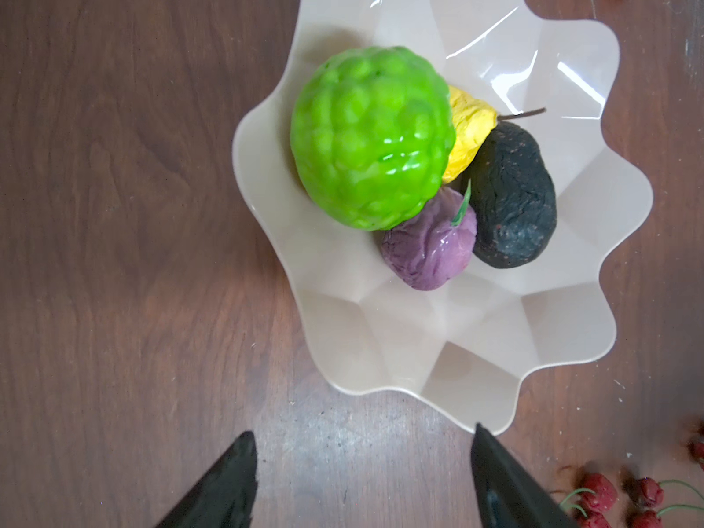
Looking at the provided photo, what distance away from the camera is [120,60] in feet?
0.554

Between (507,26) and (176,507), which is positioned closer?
(176,507)

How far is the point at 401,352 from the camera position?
170 millimetres

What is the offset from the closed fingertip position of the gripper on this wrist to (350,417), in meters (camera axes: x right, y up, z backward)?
(-0.005, -0.046, -0.111)

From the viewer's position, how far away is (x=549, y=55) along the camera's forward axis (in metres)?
0.215

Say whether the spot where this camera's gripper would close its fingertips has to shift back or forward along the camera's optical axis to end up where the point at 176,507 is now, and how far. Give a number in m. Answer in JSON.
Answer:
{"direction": "back", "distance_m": 0.027}

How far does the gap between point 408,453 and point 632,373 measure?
251 mm

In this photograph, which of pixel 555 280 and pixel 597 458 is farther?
pixel 597 458

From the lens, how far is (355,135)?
118mm

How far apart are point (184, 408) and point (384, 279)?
0.459 ft

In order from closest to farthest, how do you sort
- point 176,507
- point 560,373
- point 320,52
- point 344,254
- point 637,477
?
point 176,507
point 320,52
point 344,254
point 560,373
point 637,477

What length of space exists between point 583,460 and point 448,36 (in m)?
0.354

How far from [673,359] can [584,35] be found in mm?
319

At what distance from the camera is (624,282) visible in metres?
0.275

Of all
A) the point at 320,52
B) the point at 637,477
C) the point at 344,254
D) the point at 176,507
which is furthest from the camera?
the point at 637,477

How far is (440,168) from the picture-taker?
131mm

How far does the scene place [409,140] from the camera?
11.8 centimetres

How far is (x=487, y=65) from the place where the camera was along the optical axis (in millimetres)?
207

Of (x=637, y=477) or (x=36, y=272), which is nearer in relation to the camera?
(x=36, y=272)

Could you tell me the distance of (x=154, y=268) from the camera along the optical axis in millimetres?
173

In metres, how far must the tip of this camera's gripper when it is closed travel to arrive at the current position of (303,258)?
0.085

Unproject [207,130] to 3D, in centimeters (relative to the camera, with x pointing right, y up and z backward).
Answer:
(-8.4, 7.3, -18.0)

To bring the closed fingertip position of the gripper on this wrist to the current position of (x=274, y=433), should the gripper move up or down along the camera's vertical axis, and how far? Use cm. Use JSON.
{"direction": "down", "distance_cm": 4.9}

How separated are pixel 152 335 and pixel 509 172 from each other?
22.8cm

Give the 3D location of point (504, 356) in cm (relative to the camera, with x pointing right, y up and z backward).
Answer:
(9.8, -5.5, -18.4)

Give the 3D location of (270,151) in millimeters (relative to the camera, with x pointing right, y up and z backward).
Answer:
(-36, 47, -137)

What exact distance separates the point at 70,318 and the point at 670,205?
50.4cm
